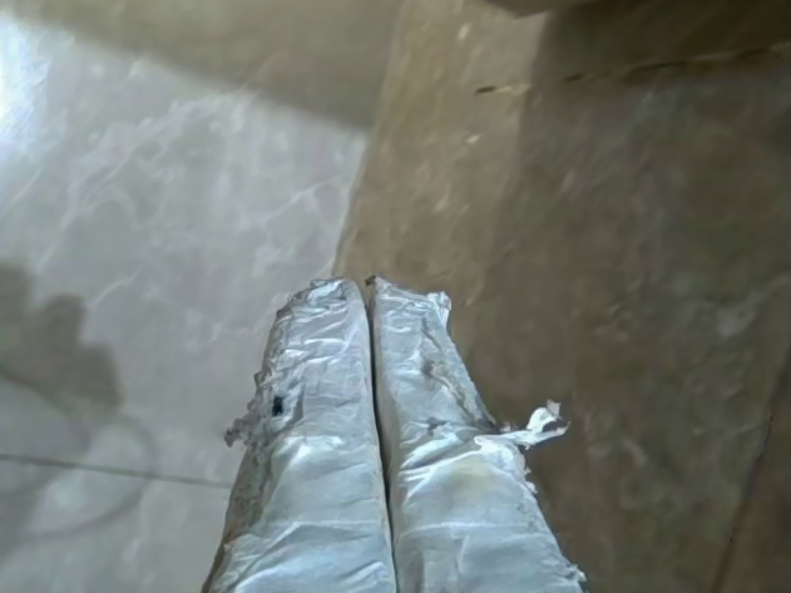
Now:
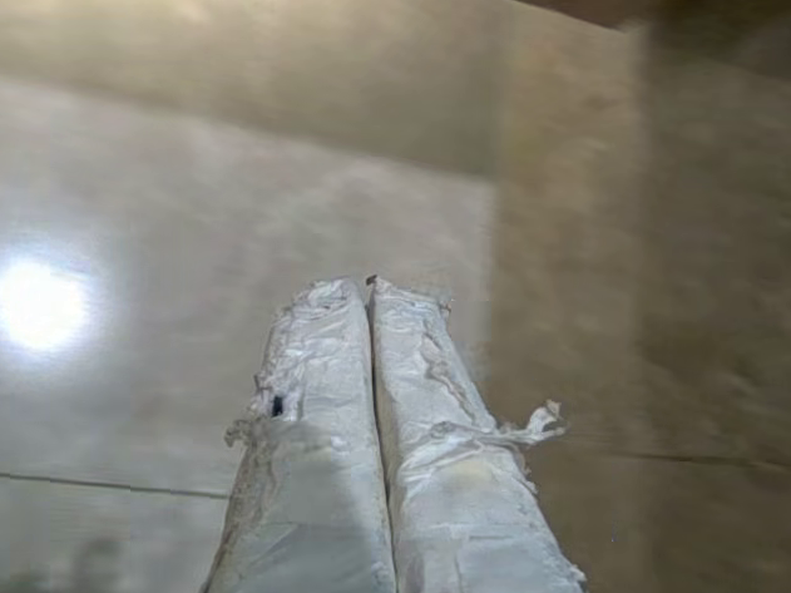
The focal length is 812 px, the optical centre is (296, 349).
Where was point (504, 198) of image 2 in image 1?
[374, 160]
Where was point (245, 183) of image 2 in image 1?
[70, 105]
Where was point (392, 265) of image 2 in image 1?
[241, 221]
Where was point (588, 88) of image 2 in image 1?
[483, 65]
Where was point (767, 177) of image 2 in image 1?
[625, 265]
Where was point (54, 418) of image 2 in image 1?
out of view
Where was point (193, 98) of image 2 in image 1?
out of view
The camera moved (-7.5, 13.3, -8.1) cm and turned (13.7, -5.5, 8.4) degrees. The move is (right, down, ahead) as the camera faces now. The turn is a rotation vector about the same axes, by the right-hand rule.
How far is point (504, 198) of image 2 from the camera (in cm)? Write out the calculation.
Match in image 1: (374, 160)
Lens distortion: small
Corrected for the turn = (374, 160) rotated by (-13.7, 5.5, -8.4) degrees = (436, 341)
Disparity in y = 341 - 198 = 143 px
Pixels from centre = 341 - 349 = -8 px
Depth = (focal length * move down - pixels from centre * move ahead) / disparity = (812 * 13.3 - (-8) * (-8.1)) / 143 = (10799.6 - 64.8) / 143 = 10734.8 / 143 = 75.1 cm
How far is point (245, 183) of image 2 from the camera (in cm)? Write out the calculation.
Match in image 1: (70, 105)
Lens distortion: small
Corrected for the turn = (70, 105) rotated by (-13.7, 5.5, -8.4) degrees = (141, 336)
Disparity in y = 336 - 183 = 153 px
Pixels from centre = 336 - 349 = -13 px
Depth = (focal length * move down - pixels from centre * move ahead) / disparity = (812 * 13.3 - (-13) * (-8.1)) / 153 = (10799.6 - 105.3) / 153 = 10694.3 / 153 = 69.9 cm
